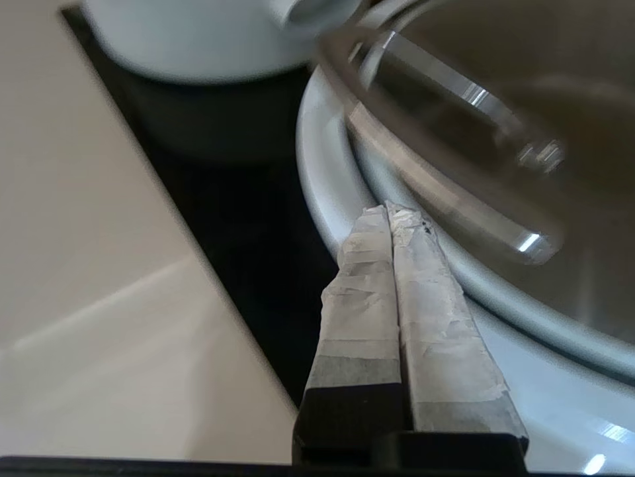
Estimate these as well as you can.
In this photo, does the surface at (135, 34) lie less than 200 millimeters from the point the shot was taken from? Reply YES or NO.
NO
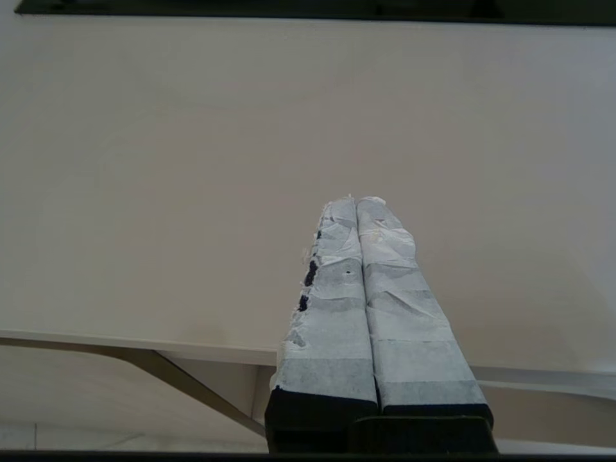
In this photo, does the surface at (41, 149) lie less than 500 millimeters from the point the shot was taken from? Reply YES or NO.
YES
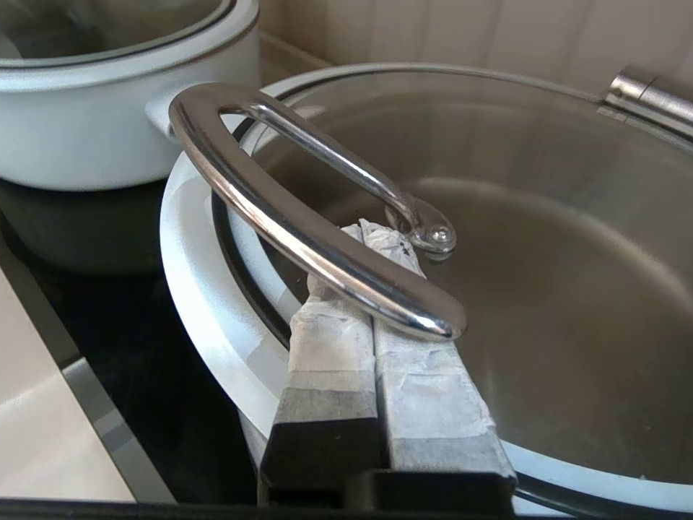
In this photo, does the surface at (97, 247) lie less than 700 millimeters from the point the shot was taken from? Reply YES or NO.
YES
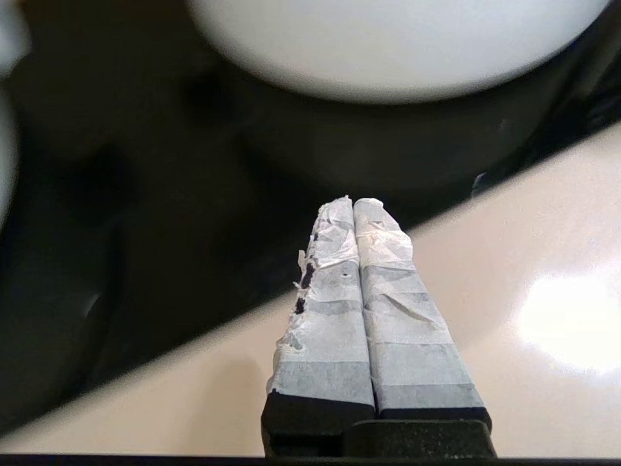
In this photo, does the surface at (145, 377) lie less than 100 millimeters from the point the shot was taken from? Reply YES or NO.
NO
